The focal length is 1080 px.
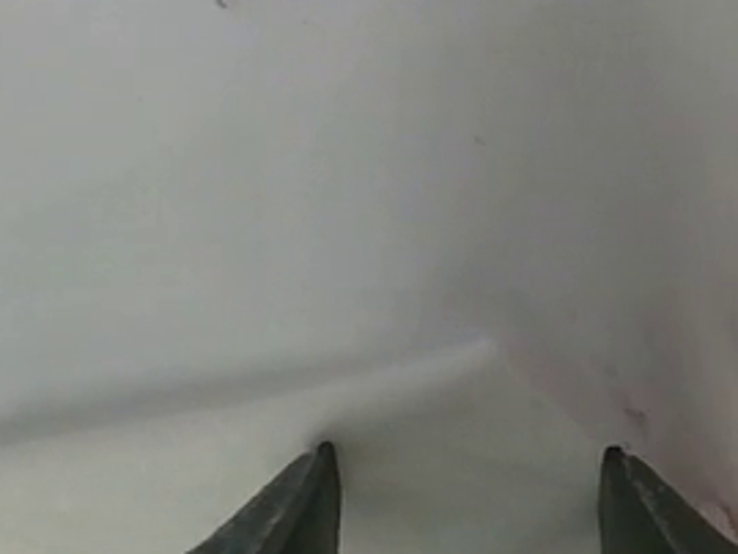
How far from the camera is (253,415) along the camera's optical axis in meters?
0.160

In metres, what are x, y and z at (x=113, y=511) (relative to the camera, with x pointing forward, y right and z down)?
(0.166, -0.038, 0.036)

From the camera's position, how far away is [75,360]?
165 mm

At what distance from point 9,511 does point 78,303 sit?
0.115 ft

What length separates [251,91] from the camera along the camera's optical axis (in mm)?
156

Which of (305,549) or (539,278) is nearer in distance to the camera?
(305,549)

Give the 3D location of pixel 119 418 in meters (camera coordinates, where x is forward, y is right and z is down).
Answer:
(0.164, -0.037, 0.021)

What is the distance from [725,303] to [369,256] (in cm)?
5.0

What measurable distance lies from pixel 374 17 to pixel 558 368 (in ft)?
0.181

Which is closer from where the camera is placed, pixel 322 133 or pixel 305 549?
pixel 305 549

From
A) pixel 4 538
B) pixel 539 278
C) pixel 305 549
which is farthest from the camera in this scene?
pixel 4 538

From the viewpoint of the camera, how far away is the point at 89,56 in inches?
6.32

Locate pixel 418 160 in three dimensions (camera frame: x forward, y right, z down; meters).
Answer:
(0.151, 0.007, -0.016)

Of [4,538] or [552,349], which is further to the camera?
[4,538]

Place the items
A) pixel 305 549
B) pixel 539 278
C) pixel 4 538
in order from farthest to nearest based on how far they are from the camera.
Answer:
pixel 4 538 > pixel 539 278 > pixel 305 549

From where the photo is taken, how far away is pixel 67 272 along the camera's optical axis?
16.4cm

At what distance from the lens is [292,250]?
156 millimetres

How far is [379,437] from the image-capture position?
0.511ft

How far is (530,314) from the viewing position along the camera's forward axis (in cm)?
15.0

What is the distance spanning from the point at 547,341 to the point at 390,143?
0.035m

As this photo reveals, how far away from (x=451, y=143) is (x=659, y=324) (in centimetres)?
3.8

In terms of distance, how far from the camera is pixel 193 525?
16.3 centimetres

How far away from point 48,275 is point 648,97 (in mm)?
91
